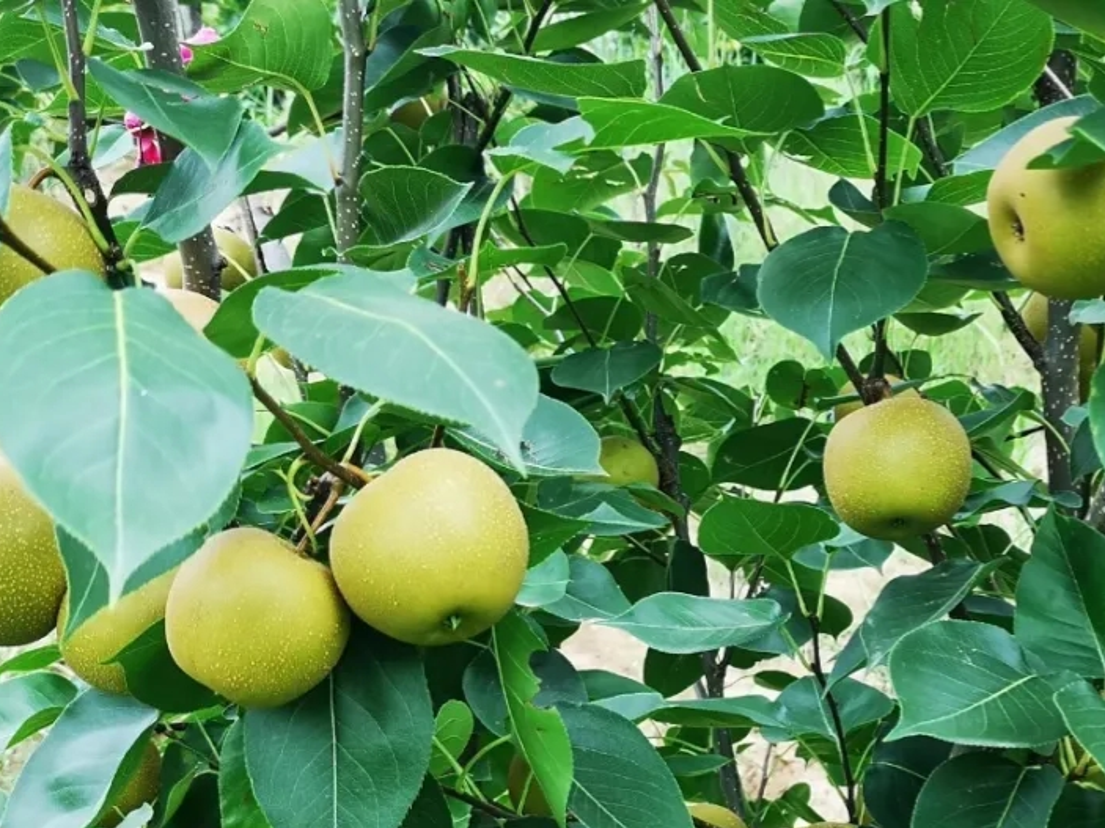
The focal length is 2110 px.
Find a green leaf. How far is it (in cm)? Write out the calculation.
Position in the image: (113, 415)
Endpoints: (27, 288), (192, 528)
Size in the image = sqrt((192 - 27)**2 + (528 - 288)**2) = 291 px
Physical size ~ 9.5 cm
Distance from the camera = focal length * physical size / size in the image = 2110 * 9.5 / 291 = 68.9 cm
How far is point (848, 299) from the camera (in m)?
1.04
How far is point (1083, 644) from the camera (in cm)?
105.1
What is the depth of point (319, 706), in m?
0.94
